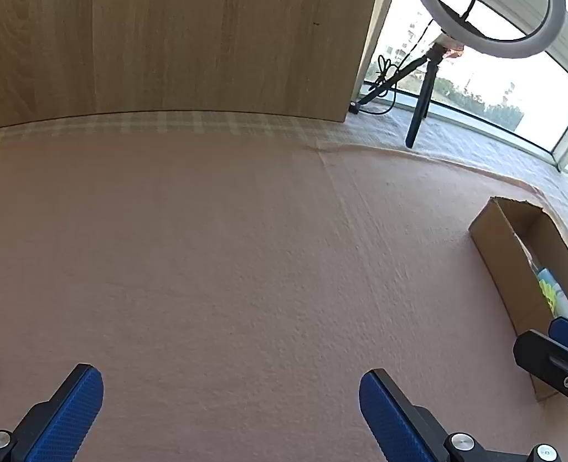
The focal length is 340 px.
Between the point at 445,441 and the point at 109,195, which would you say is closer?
the point at 445,441

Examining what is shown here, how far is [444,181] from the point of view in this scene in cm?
50.4

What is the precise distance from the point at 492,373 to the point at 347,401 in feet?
0.599

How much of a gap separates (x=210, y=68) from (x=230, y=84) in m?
0.038

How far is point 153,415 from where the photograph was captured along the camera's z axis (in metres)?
0.195

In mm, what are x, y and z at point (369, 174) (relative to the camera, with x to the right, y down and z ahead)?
(117, -78, 452)

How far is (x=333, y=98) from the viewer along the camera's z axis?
508 millimetres

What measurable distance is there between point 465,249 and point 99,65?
1.768 ft

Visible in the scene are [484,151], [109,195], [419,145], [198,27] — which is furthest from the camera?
[484,151]

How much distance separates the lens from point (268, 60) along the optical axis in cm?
44.2

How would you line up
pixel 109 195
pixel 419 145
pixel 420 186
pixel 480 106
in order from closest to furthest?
pixel 109 195 → pixel 420 186 → pixel 419 145 → pixel 480 106

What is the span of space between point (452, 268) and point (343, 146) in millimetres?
225

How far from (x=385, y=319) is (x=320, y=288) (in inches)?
2.70

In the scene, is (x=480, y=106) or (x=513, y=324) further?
(x=480, y=106)

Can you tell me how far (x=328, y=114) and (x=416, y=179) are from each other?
17.1cm

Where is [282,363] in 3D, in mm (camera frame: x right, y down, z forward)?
(1, 101, 248)

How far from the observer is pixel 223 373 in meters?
0.230

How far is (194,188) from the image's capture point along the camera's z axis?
1.150 feet

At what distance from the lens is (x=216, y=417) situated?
0.207m

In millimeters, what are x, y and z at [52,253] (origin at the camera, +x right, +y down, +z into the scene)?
(-206, 16, 254)

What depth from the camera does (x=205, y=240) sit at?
1.010 feet

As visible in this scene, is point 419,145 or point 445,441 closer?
point 445,441

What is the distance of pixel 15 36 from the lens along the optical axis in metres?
0.292
